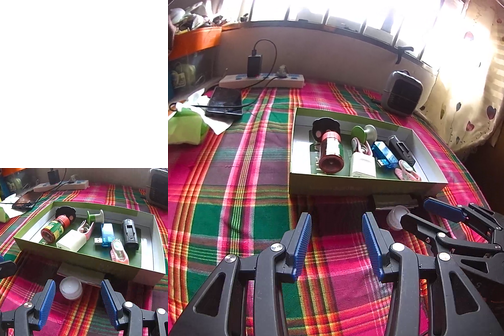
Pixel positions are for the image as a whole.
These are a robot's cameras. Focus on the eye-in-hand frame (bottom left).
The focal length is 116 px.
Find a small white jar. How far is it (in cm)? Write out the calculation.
Location: (71, 287)
Endpoints: (61, 294), (81, 282)
Span in pixels = sqrt((81 - 61)^2 + (294 - 282)^2) = 23 px
Real span: about 2.8 cm
Distance = focal length * real span / span in pixels = 116 * 2.8 / 23 = 14.1 cm
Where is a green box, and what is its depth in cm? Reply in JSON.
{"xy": [143, 275], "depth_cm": 12.6}
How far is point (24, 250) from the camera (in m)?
0.202
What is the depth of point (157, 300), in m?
0.121
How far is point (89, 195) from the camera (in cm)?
36.5
